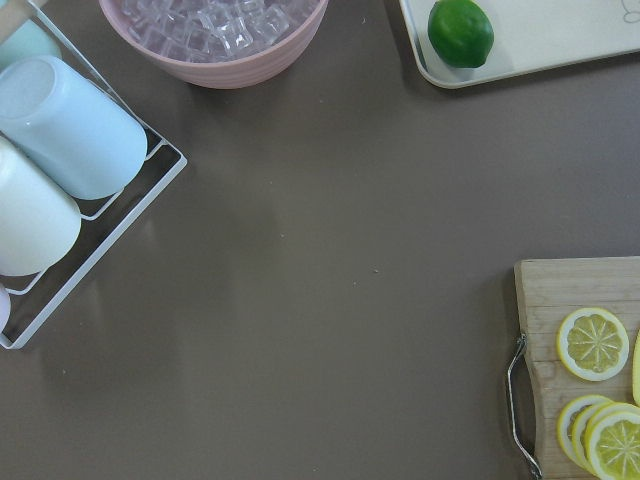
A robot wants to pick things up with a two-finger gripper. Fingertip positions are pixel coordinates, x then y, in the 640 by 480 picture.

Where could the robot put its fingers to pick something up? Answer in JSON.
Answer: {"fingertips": [[27, 314], [50, 332]]}

